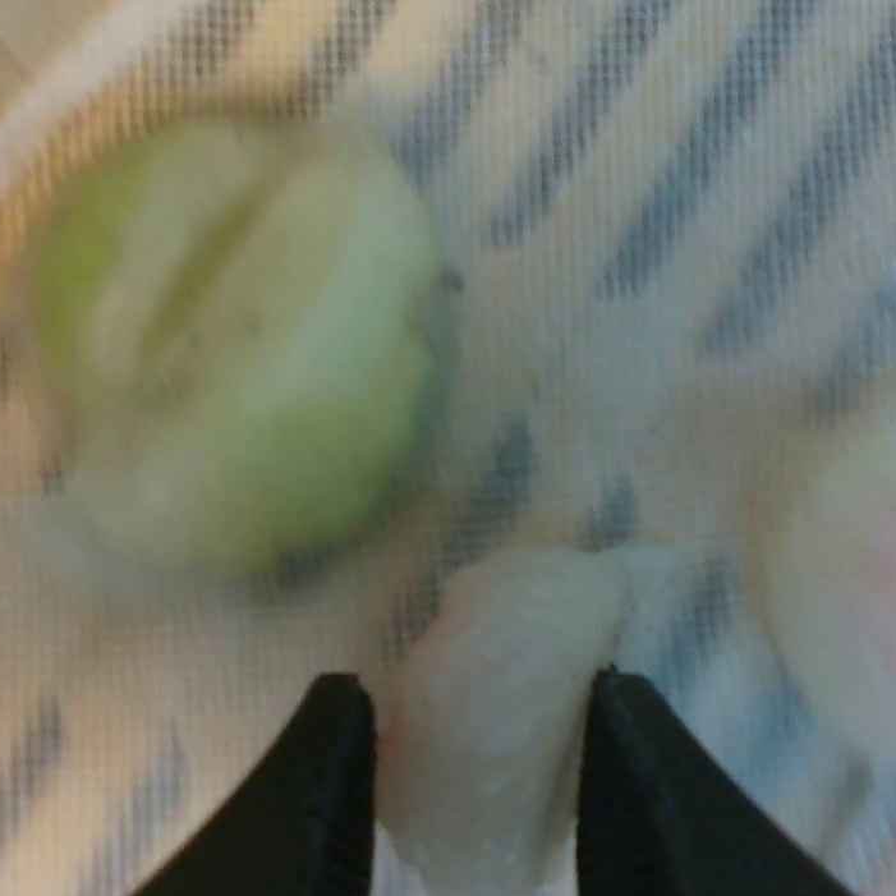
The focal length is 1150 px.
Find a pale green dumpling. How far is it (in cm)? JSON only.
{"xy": [230, 270], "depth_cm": 11.3}
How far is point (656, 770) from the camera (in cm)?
9.4
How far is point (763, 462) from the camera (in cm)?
11.9
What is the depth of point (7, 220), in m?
0.12
